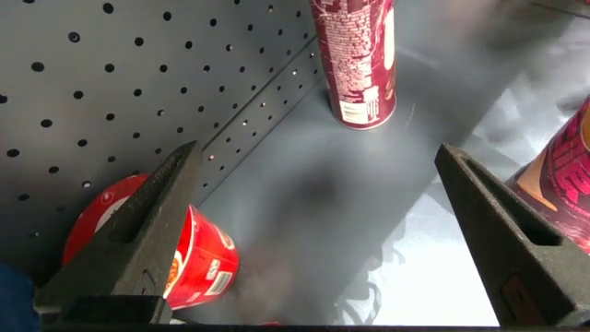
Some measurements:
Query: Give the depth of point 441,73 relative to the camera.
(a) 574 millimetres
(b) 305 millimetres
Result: b
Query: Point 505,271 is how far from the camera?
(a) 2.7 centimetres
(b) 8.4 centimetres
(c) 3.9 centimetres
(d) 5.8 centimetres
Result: b
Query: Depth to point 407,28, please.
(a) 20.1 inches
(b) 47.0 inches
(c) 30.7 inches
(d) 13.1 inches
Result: d
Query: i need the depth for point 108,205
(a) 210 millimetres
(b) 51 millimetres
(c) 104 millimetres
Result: a
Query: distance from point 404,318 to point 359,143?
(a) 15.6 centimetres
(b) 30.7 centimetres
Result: a
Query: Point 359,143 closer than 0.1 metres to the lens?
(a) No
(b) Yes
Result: a
